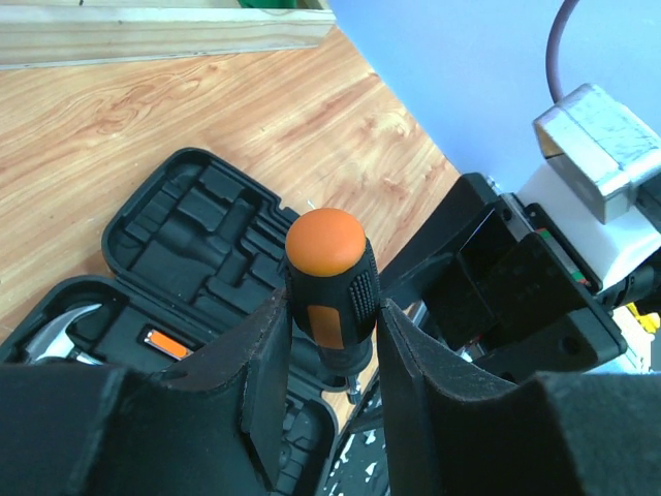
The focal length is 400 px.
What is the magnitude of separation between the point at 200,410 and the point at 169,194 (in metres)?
0.353

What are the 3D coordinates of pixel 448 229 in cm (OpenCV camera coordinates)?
(5.5, -1.1, 19.7)

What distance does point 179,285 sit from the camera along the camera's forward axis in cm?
33.7

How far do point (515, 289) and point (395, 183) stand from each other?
40.0 centimetres

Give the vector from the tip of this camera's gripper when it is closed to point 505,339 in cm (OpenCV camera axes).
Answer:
(8.5, 2.5, 5.1)

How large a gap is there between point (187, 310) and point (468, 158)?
577mm

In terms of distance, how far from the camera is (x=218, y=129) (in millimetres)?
436

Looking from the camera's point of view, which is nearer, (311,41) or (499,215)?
(499,215)

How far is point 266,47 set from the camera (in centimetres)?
51.1

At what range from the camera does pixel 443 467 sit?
6.2cm

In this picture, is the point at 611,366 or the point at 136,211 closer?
the point at 611,366

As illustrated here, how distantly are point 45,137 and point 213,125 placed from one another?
0.154 metres

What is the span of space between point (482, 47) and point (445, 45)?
0.184 ft

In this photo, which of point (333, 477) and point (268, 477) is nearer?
point (268, 477)

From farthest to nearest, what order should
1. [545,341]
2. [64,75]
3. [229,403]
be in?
[64,75]
[545,341]
[229,403]

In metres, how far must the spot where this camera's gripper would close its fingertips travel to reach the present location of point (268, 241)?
0.254

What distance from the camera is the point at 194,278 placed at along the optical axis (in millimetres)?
347

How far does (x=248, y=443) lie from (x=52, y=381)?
0.050 meters

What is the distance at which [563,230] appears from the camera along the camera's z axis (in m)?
0.178

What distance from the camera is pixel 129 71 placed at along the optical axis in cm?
39.9

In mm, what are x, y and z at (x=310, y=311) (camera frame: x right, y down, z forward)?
(-9, 20, 132)

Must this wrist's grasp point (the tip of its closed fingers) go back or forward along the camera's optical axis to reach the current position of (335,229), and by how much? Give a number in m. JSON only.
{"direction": "back", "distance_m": 0.031}

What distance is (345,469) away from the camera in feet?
1.256

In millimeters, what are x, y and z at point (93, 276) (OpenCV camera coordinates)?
(-176, 18, 289)

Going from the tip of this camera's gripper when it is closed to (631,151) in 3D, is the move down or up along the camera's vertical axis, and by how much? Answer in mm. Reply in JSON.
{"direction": "up", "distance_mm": 52}

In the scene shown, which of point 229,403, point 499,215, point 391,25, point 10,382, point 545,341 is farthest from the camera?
point 391,25

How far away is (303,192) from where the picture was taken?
0.472 m
